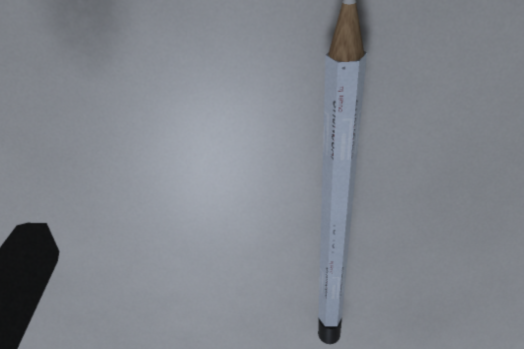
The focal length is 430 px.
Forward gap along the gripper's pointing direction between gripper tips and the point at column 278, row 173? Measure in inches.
approx. 1.5 in
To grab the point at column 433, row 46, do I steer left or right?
right
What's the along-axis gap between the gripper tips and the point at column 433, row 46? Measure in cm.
approx. 3.6 cm
